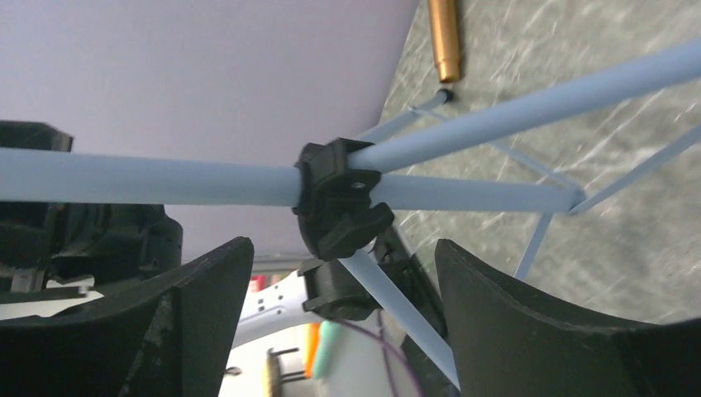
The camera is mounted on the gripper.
Judging by the camera view, is the gold-brown microphone at x=443, y=37 within 500 mm of the gripper's fingertips, straight-line? Return a boolean.
true

Does the gold-brown microphone at x=443, y=37 need to move down or up in the image so that it reaches the black tripod hub at x=339, y=198?
down

To get the gold-brown microphone at x=443, y=37 over to the black tripod hub at x=339, y=198, would it have to move closer to the camera or farther from the camera?
closer

